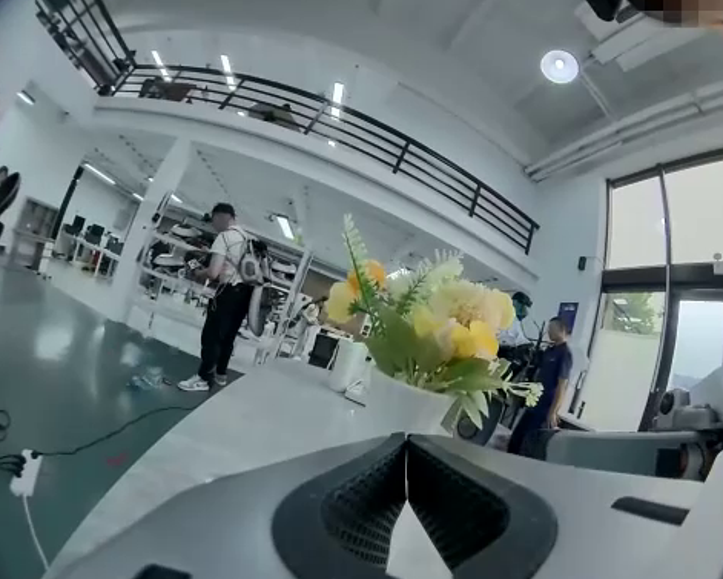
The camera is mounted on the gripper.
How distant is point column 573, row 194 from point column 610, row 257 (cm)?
Around 133.6 cm
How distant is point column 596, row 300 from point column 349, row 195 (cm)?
Around 355.2 cm
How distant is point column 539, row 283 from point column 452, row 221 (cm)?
Around 177.5 cm
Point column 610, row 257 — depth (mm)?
Around 2186 mm
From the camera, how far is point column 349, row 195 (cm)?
Around 289.0 cm
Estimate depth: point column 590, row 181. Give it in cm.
Around 257.2 cm
